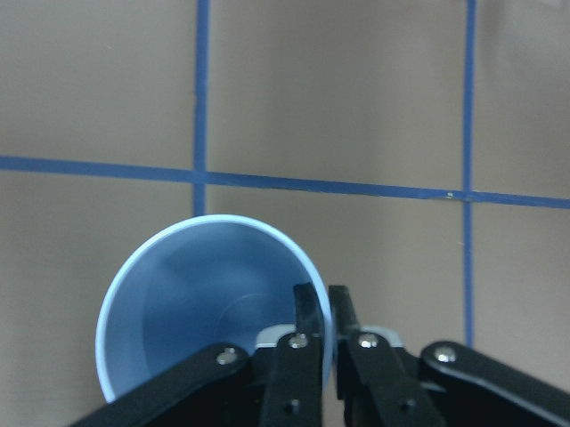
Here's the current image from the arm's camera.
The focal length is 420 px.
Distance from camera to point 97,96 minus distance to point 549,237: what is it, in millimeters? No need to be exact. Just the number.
-116
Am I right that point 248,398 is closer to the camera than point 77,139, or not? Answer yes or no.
yes
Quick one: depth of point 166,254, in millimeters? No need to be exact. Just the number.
173
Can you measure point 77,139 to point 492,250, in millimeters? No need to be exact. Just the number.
362
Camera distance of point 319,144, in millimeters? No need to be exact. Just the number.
341
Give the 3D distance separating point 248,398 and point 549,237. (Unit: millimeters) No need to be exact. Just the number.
419
